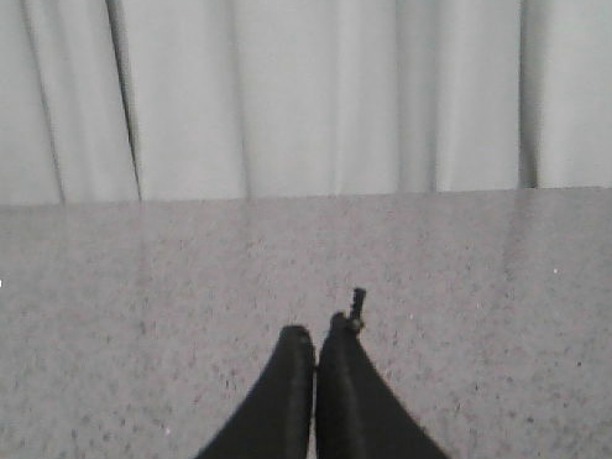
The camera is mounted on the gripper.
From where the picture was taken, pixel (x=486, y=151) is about 629 millimeters away.
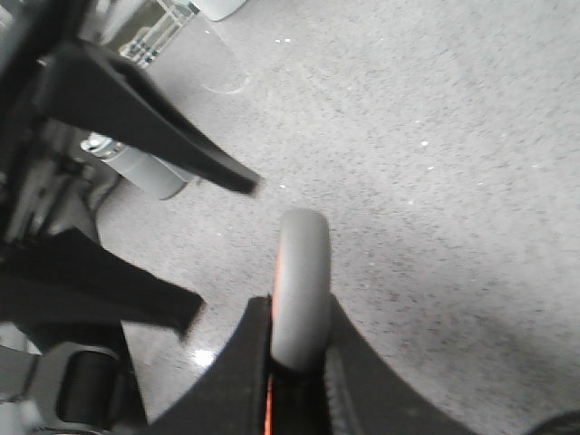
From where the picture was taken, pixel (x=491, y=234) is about 355 millimeters away.
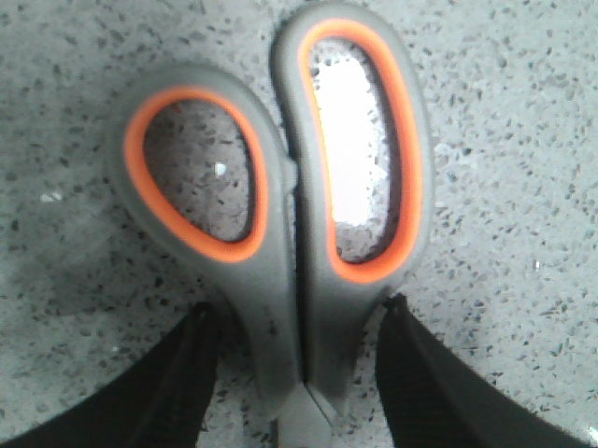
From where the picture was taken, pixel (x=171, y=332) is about 95 millimeters away.
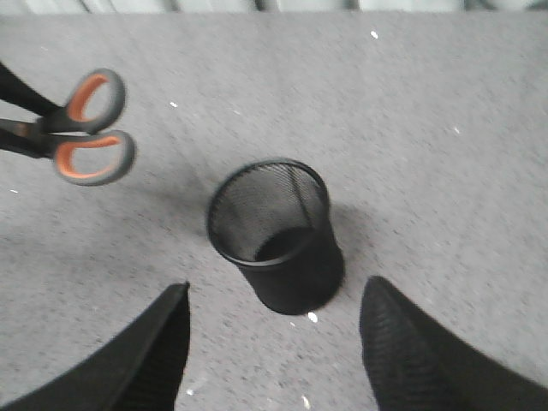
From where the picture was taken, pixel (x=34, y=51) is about 725 millimeters away.
